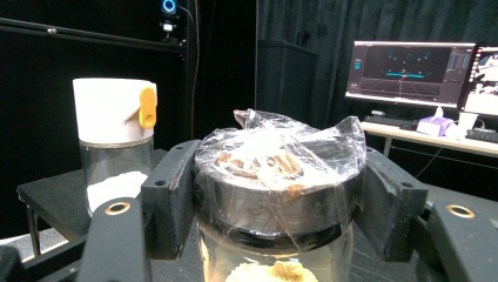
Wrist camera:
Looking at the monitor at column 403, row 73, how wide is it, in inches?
about 13.6 in
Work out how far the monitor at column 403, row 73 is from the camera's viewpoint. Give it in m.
about 1.493 m
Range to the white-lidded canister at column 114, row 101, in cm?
about 19.2 cm
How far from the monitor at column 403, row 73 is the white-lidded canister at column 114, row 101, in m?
about 1.689 m
